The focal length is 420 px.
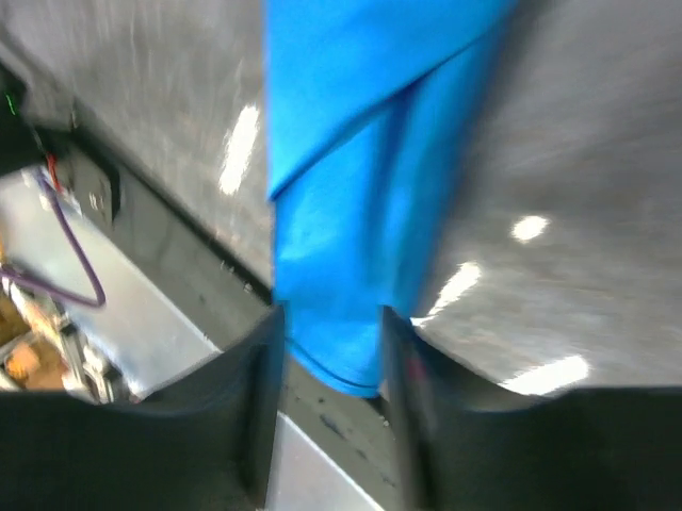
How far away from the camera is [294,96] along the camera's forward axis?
0.482 feet

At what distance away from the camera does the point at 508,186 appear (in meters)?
0.15

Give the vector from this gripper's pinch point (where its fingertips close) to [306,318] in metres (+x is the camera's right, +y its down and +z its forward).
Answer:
(-0.014, 0.010, 0.057)

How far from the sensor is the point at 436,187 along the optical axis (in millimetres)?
148

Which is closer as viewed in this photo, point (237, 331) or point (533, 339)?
point (533, 339)

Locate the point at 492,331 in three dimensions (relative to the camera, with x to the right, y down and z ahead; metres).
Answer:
(0.069, 0.034, 0.186)

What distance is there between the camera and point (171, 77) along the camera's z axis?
218 mm

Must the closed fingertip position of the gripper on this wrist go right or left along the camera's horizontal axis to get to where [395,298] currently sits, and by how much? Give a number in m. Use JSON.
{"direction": "right", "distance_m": 0.026}

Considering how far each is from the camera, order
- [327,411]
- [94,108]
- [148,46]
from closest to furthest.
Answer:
[148,46], [94,108], [327,411]

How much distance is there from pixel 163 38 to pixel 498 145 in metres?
0.17

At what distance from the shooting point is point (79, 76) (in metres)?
0.27

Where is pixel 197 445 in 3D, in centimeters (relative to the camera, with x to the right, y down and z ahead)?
(-1.9, 2.5, 5.4)

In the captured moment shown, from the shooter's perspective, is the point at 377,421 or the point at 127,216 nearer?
the point at 377,421

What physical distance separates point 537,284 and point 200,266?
0.24 metres

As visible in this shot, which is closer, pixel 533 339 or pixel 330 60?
pixel 330 60

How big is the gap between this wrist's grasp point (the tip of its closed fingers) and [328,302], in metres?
0.04

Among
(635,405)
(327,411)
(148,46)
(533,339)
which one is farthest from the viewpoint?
(327,411)

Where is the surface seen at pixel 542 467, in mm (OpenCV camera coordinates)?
(20, 20, 40)

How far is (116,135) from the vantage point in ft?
0.94

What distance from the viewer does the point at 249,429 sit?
0.08 metres

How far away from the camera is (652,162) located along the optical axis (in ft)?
0.38

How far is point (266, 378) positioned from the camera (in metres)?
0.10

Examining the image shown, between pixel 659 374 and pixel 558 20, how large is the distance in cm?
12.8

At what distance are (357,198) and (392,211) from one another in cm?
1.4

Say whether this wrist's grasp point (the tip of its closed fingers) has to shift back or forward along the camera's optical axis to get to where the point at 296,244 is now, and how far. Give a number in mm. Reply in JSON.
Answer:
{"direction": "forward", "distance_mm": 37}

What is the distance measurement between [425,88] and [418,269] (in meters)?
0.07
